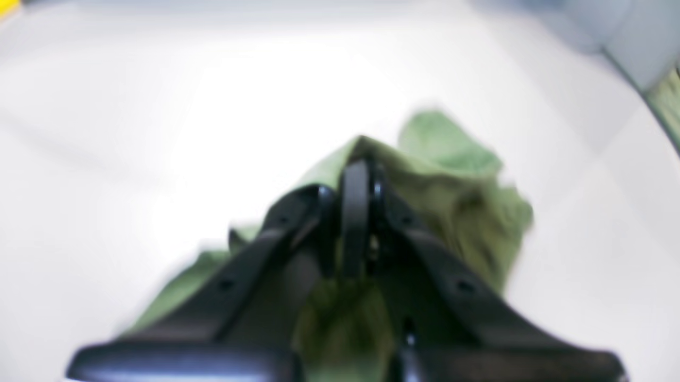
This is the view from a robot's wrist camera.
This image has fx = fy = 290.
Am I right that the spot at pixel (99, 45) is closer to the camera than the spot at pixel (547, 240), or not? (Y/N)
N
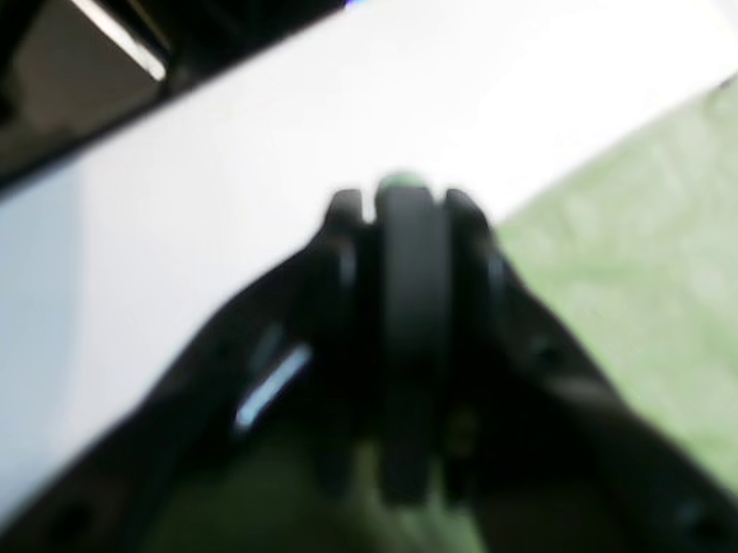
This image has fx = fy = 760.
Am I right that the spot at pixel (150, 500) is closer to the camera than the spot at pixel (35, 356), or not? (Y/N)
Y
